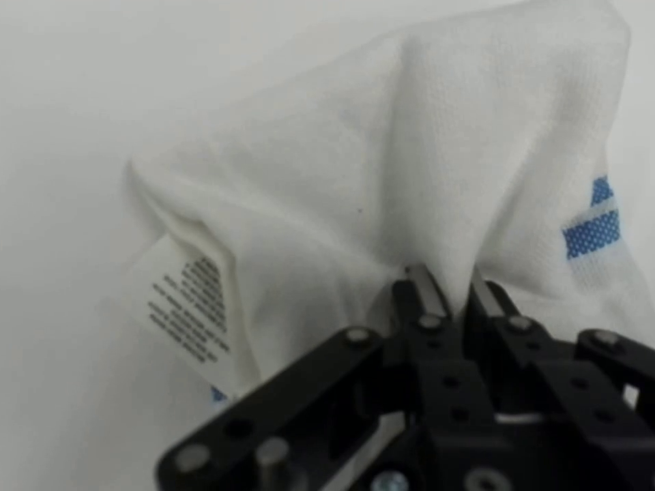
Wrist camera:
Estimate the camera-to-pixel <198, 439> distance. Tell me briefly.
0.088 m or so.

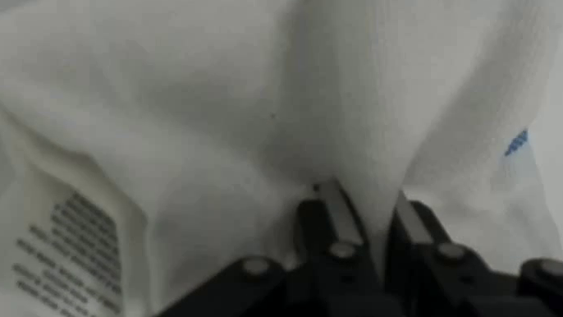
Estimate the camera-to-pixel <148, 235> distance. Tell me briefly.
0.157 m or so.

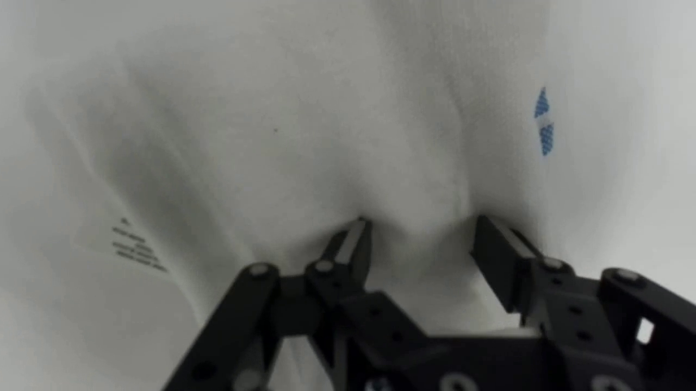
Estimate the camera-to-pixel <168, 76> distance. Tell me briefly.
0.133 m or so.

